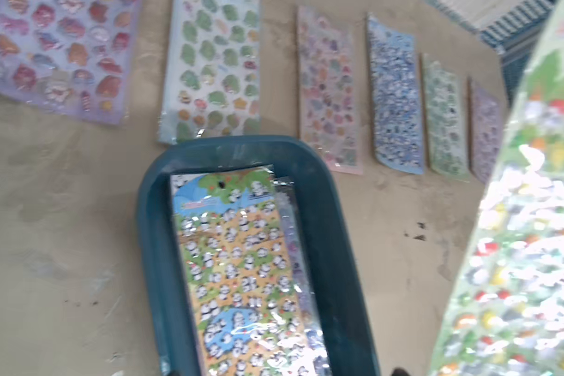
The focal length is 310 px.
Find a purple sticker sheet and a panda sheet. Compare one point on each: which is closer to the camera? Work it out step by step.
Purple sticker sheet: pixel (56, 33), depth ≈ 23.9 cm
Panda sheet: pixel (255, 352), depth ≈ 26.4 cm
Comparison: 23.9 < 26.4
Closer: purple sticker sheet
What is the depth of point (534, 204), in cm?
14.7
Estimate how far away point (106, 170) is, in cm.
24.1
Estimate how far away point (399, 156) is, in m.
0.43
